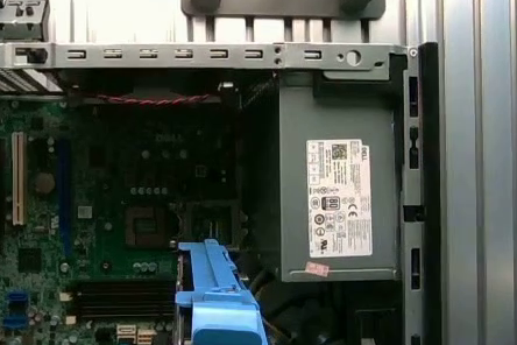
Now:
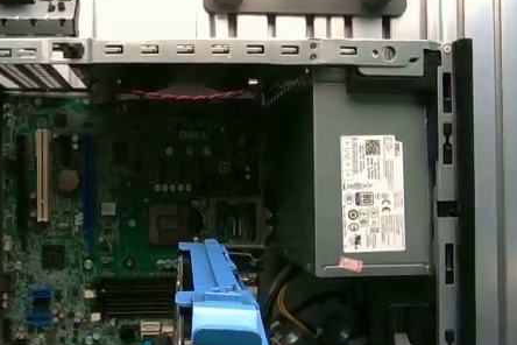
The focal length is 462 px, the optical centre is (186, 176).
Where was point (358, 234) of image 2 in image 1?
[324, 239]
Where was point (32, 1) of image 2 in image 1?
[1, 6]
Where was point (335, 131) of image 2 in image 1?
[302, 135]
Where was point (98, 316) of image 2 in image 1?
[73, 319]
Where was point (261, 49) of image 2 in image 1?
[225, 53]
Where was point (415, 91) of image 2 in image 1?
[382, 95]
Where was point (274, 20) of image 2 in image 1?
[252, 23]
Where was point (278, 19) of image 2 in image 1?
[256, 21]
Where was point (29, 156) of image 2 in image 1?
[6, 159]
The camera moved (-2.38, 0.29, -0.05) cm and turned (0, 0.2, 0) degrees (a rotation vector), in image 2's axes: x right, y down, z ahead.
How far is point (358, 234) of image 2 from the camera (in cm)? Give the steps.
Match in image 1: (324, 239)
Lens distortion: small
Corrected for the turn = (324, 239) rotated by (0, -0.2, 0) degrees = (322, 239)
Shift in x = 322 - 358 = -36 px
Pixels from centre = 322 - 186 = 136 px
Depth = (focal length · move right - pixels from centre · move ahead) / shift = (462 · (-2.38) - 136 · (-0.05)) / (-36) = (-1099.56 - (-6.8)) / (-36) = -1092.76 / (-36) = 30.4 cm
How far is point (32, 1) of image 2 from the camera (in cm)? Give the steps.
Match in image 1: (1, 6)
Lens distortion: small
Corrected for the turn = (1, 6) rotated by (0, -0.2, 0) degrees = (-1, 6)
Shift in x = -1 - 32 = -33 px
Pixels from centre = -1 - 186 = -187 px
Depth = (focal length · move right - pixels from centre · move ahead) / shift = (462 · (-2.38) - (-187) · (-0.05)) / (-33) = (-1099.56 - 9.35) / (-33) = -1108.91 / (-33) = 33.6 cm
